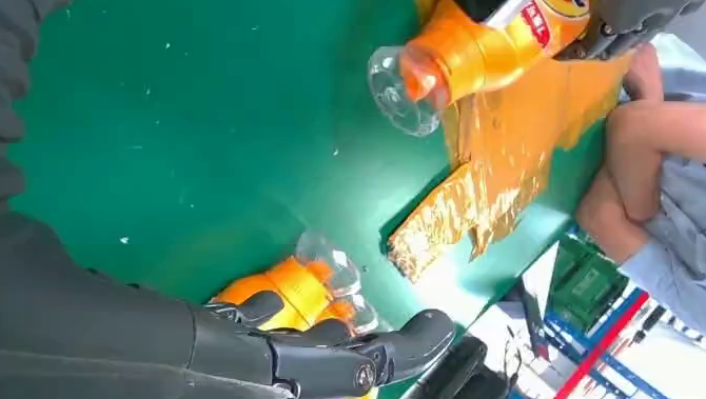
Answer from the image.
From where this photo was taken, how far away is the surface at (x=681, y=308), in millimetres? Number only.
795
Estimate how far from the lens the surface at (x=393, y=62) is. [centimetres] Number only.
29.8
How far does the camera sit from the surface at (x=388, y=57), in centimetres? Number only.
30.0
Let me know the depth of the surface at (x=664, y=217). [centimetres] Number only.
78.4
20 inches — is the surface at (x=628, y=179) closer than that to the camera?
no
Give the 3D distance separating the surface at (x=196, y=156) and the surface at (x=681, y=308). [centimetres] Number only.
86.9
